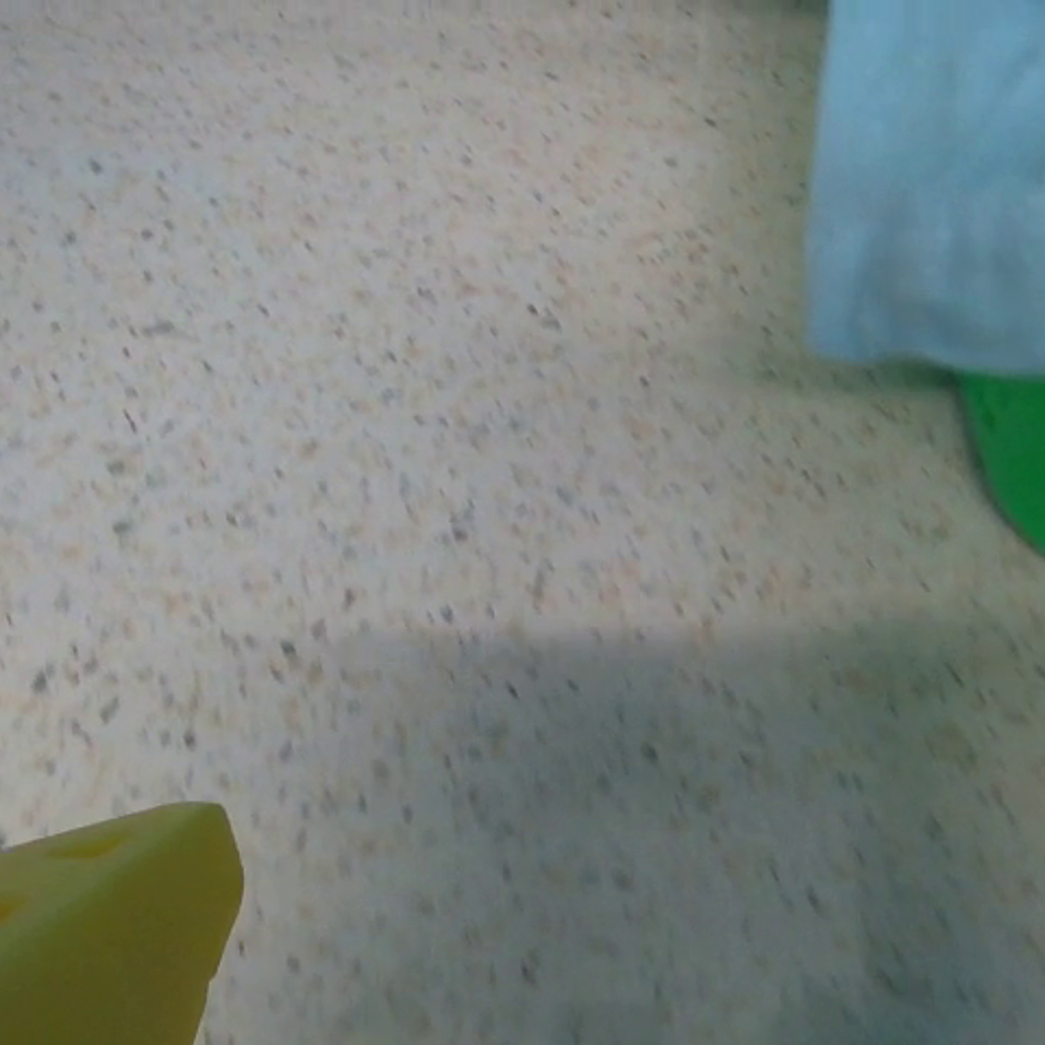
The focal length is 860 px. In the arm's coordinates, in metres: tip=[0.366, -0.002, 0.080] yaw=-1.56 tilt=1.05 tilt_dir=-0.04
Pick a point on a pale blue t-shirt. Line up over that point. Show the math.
Pale blue t-shirt: pixel (1033, 197)
Spot straight below the gripper: (625, 945)
Offset right in the picture ≈ 0.047 m
Offset up in the picture ≈ 0.071 m
Picture right, in the arm's axes = (cos(yaw), sin(yaw)) = (cos(-1.56), sin(-1.56)) = (0.011, -1.000)
Picture up, in the arm's axes = (-sin(yaw), cos(yaw)) = (1.000, 0.011)
Move = offset right × picture right + offset up × picture up = 0.047 × (0.011, -1.000) + 0.071 × (1.000, 0.011) = (0.072, -0.046) m
Goal = tip + move = (0.366, -0.002) + (0.072, -0.046) = (0.438, -0.048) m
Length of the move = √(0.072² + (-0.046)²) = 0.085 m
Already lined up (within 0.02 m)? 0.085 ≥ 0.02, so no
